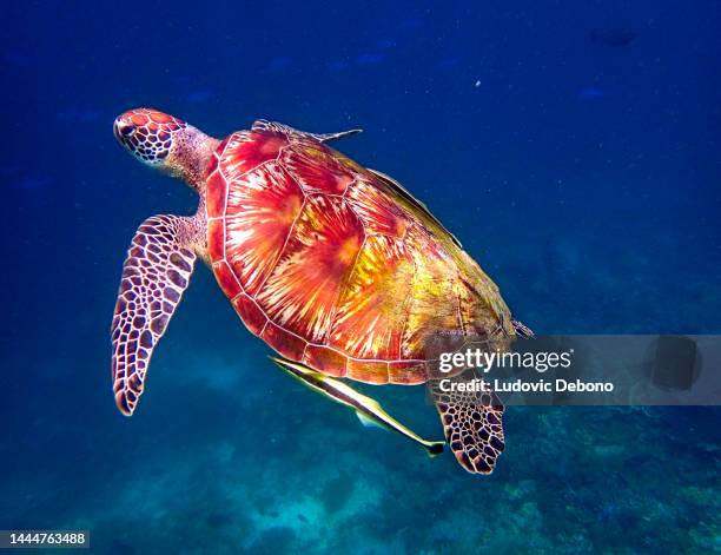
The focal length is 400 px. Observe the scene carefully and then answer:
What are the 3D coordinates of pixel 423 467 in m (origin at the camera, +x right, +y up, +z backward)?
(1.08, -3.24, -6.80)

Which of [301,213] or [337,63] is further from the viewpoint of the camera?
[337,63]

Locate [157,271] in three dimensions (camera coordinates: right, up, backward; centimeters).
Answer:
(-166, 5, -326)

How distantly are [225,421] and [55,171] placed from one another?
2375 centimetres

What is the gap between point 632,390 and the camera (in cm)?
794

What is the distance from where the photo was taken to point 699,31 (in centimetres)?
7200

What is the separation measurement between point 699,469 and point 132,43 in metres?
28.3

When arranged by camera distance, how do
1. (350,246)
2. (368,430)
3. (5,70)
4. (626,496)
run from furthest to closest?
1. (5,70)
2. (368,430)
3. (626,496)
4. (350,246)

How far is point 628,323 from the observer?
11.0 metres

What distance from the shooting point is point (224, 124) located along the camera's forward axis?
2378cm

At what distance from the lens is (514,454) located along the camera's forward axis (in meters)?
6.67

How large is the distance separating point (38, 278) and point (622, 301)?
99.1 feet

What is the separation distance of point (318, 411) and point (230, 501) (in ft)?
7.38

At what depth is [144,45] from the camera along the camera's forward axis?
22172 mm

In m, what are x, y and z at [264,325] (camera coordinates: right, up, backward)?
(-0.68, -0.34, -2.84)

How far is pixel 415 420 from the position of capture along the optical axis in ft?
24.6

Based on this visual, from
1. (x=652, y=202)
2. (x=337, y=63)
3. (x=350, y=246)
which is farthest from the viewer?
(x=337, y=63)

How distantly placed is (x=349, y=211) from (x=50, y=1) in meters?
22.2

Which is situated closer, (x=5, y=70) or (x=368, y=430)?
(x=368, y=430)

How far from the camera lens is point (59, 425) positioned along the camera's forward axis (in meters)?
11.3

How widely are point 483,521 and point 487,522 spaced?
2.0 inches

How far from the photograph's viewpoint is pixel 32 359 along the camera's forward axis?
598 inches

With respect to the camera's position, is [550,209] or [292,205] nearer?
[292,205]
